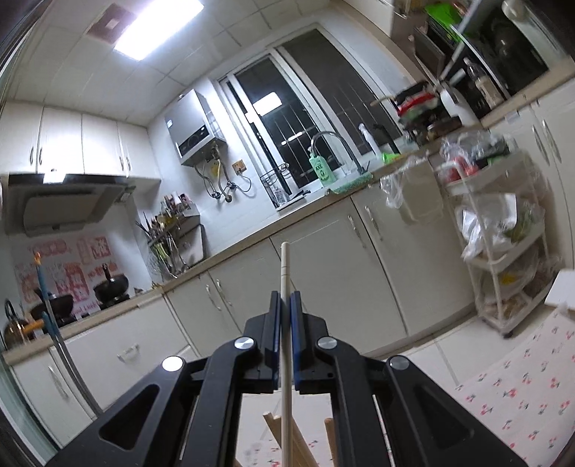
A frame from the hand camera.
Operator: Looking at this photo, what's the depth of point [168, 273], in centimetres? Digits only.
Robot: 162.0
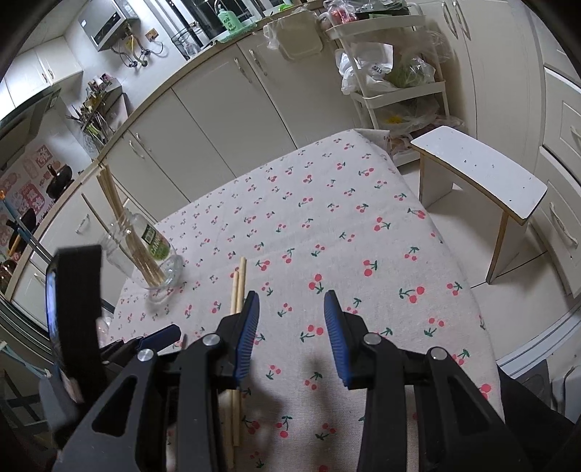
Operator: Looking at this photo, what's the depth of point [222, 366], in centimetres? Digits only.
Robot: 6.9
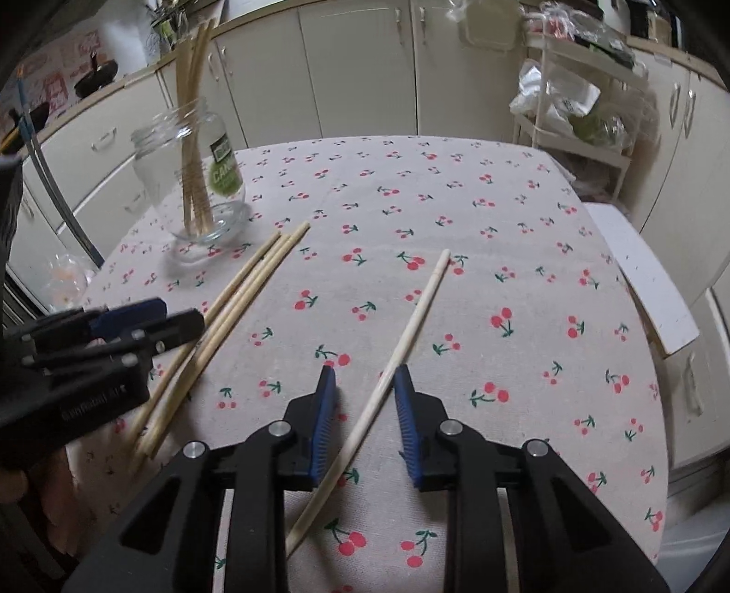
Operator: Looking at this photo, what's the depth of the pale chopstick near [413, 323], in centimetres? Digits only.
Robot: 14.8
